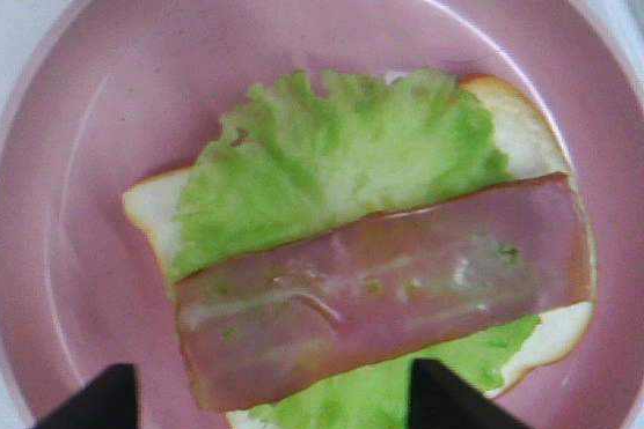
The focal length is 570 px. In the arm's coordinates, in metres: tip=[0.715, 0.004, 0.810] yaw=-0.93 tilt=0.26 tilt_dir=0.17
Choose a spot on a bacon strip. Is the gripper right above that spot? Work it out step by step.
Bacon strip: at (387, 286)
Going straight down, the gripper lands at: (251, 348)
Gap right in the picture ~ 0.040 m
Gap up in the picture ~ 0.017 m
Picture right, in the arm's axes = (cos(yaw), sin(yaw)) = (cos(-0.93), sin(-0.93)) = (0.598, -0.802)
Picture up, in the arm's axes = (-sin(yaw), cos(yaw)) = (0.802, 0.598)
Move = gap right * picture right + gap up * picture up = 0.040 * (0.598, -0.802) + 0.017 * (0.802, 0.598) = (0.038, -0.022) m
Goal = tip + move = (0.715, 0.004) + (0.038, -0.022) = (0.753, -0.018) m
Distance to move = sqrt(0.038**2 + (-0.022)**2) = 0.044 m
Lined up (within 0.02 m)? 0.044 >= 0.02, so no
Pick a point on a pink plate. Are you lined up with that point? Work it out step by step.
Pink plate: at (123, 93)
Going straight down, the gripper lands at: (251, 348)
Gap right in the picture ~ -0.036 m
Gap up in the picture ~ 0.072 m
Picture right, in the arm's axes = (cos(yaw), sin(yaw)) = (cos(-0.93), sin(-0.93)) = (0.598, -0.802)
Picture up, in the arm's axes = (-sin(yaw), cos(yaw)) = (0.802, 0.598)
Move = gap right * picture right + gap up * picture up = -0.036 * (0.598, -0.802) + 0.072 * (0.802, 0.598) = (0.036, 0.072) m
Goal = tip + move = (0.715, 0.004) + (0.036, 0.072) = (0.751, 0.076) m
Distance to move = sqrt(0.036**2 + 0.072**2) = 0.080 m
Lined up (within 0.02 m)? 0.080 >= 0.02, so no
